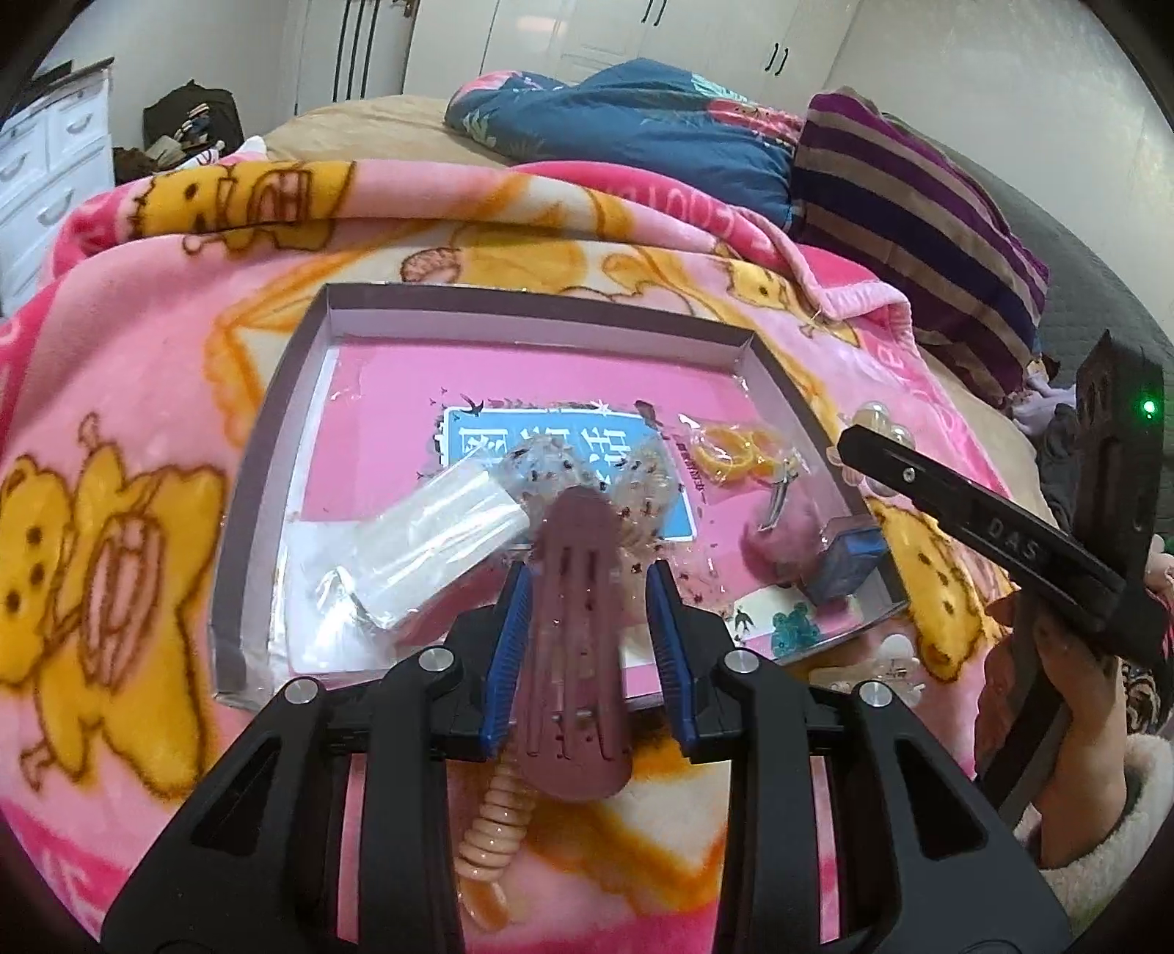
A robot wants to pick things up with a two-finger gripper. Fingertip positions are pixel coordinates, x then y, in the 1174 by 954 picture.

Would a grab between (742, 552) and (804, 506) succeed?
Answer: Yes

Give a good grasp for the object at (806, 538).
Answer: [[770, 573], [773, 467]]

